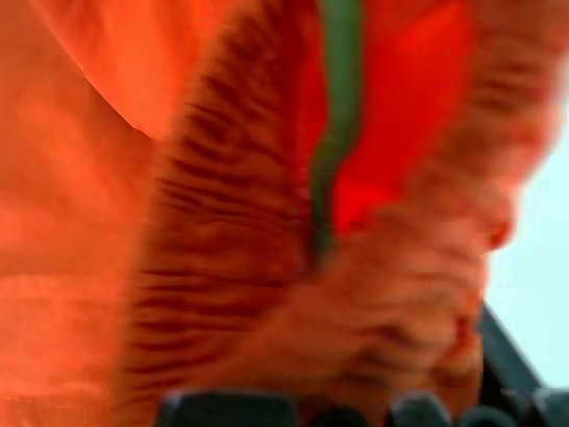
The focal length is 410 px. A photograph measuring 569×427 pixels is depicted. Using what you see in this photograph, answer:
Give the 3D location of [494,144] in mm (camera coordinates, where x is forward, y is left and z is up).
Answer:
(104, -53, 18)

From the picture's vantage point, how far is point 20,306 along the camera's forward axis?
0.392ft

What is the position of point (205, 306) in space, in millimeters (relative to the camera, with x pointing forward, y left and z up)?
(110, 21, -25)

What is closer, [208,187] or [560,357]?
[208,187]

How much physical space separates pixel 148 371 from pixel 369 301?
0.059 metres

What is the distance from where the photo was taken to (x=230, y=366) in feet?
0.312

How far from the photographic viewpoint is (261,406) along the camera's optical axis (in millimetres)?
59

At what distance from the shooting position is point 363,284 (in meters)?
0.091

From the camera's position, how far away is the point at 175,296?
111 mm

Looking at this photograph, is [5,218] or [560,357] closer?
[5,218]

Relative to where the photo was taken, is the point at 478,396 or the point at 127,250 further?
the point at 127,250

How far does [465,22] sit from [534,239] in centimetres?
17.5

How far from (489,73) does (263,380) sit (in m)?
0.096

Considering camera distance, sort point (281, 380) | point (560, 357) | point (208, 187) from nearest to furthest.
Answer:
point (281, 380), point (208, 187), point (560, 357)

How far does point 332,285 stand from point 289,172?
0.043 metres

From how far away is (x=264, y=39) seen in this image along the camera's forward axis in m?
0.123

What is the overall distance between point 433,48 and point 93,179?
0.365 ft

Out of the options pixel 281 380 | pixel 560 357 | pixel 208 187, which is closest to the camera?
pixel 281 380

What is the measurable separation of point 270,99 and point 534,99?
7.2cm

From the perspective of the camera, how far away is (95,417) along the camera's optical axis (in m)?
0.121

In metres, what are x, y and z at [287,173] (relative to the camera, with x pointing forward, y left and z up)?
(0.124, -0.001, 0.012)

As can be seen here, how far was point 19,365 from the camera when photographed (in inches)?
4.68

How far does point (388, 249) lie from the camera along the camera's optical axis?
0.312ft
